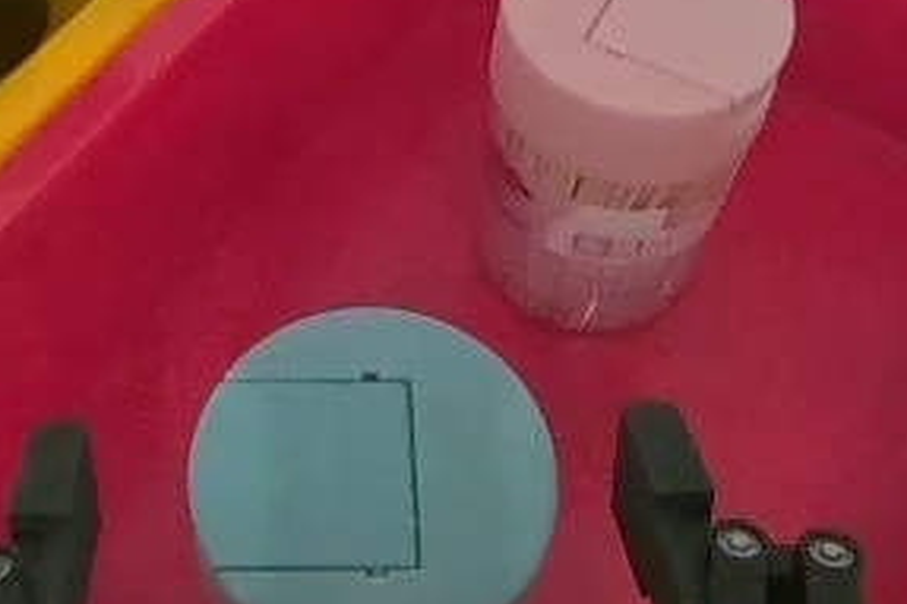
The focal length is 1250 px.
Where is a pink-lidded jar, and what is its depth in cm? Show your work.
Position in the image: (649, 20)
Edge pixels: (491, 70), (742, 158)
Span in the image = √((742 - 491)² + (158 - 70)²) = 266 px
Real span ≈ 4.6 cm
Depth = focal length × real span / span in the image = 1250 × 4.6 / 266 = 21.6 cm
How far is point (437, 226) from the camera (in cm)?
28.0
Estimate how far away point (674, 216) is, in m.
0.23
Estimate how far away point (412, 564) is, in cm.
15.8
